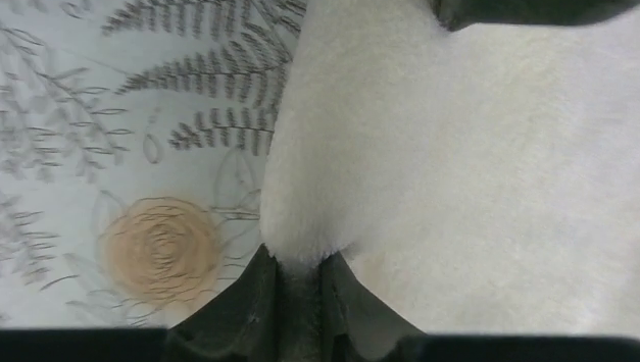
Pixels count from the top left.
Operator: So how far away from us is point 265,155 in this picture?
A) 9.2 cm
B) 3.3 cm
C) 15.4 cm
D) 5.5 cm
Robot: C)
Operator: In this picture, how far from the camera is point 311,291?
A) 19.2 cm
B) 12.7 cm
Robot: B)
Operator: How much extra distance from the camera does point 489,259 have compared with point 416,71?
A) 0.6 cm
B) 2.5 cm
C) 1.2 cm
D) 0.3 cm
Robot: B)
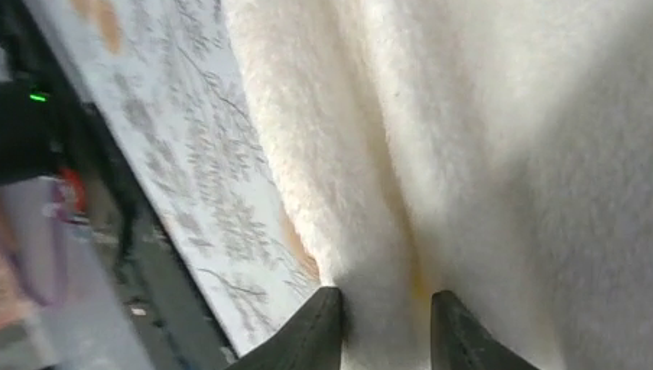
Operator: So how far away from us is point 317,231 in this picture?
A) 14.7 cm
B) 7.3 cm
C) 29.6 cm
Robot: A)
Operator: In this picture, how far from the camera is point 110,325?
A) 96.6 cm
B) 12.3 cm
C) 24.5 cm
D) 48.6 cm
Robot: D)
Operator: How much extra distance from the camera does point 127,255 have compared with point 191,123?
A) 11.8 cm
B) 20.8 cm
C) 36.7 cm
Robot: A)
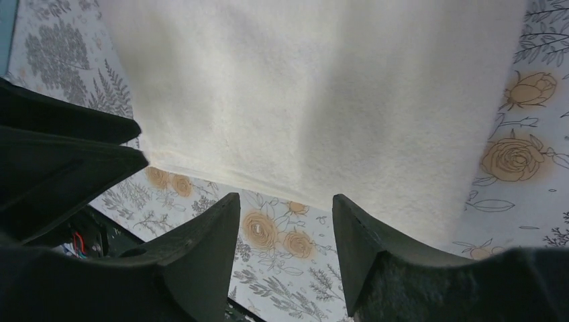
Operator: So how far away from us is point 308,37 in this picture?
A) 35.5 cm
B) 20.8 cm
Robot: B)
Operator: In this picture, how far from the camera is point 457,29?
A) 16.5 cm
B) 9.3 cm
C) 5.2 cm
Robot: A)
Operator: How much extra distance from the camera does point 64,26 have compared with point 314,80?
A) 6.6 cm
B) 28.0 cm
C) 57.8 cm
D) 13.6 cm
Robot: D)
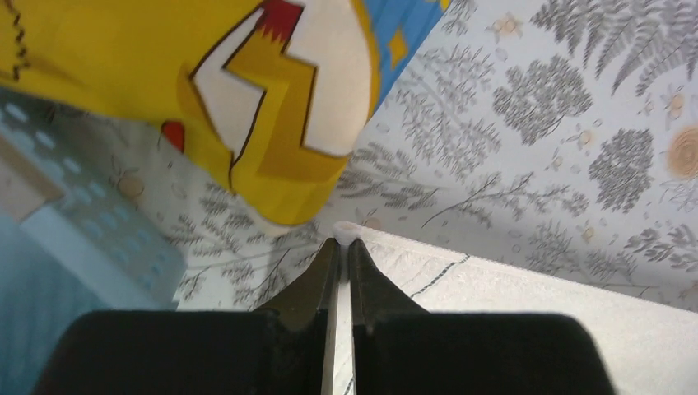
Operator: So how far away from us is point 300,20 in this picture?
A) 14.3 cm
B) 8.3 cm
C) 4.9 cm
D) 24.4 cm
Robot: A)
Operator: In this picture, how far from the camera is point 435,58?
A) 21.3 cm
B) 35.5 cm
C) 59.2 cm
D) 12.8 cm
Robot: A)
